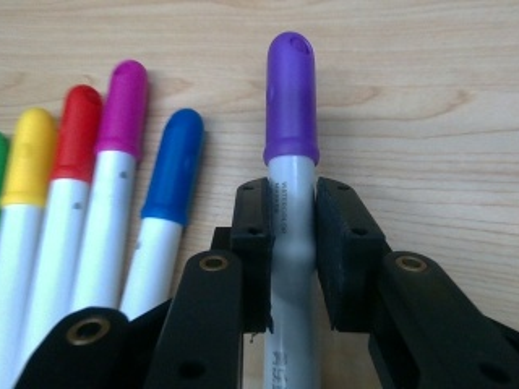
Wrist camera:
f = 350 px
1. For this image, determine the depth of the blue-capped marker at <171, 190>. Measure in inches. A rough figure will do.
About 5 inches.
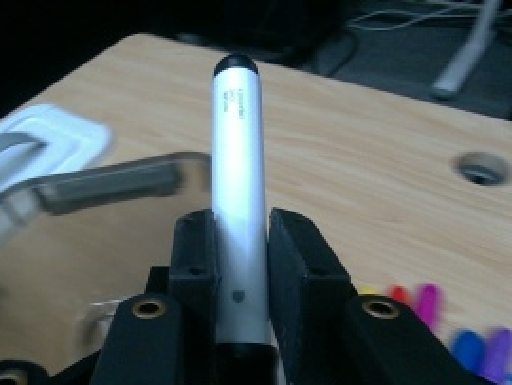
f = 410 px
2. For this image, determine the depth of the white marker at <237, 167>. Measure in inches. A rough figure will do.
About 4 inches.
